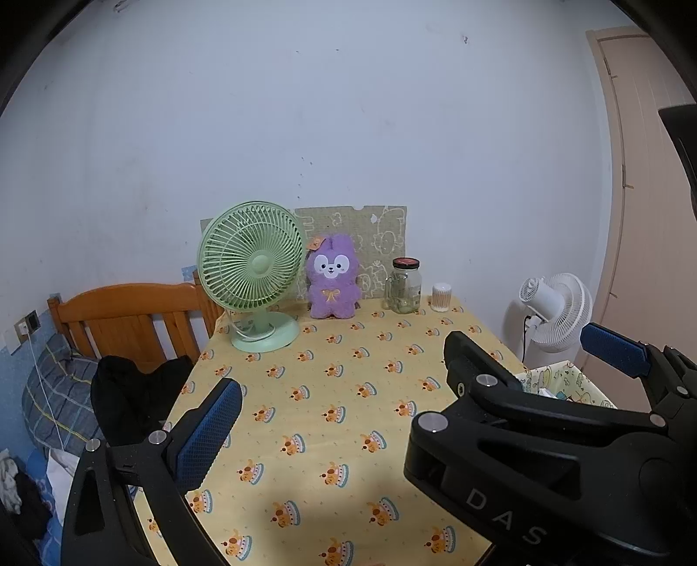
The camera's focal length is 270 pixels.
**Question:** To reach where the green desk fan sits, must the purple plush bunny move closer to the camera or farther from the camera?
**Answer:** closer

**Question:** Does the purple plush bunny measure less than 65 millimeters in width? Yes or no?
**Answer:** no

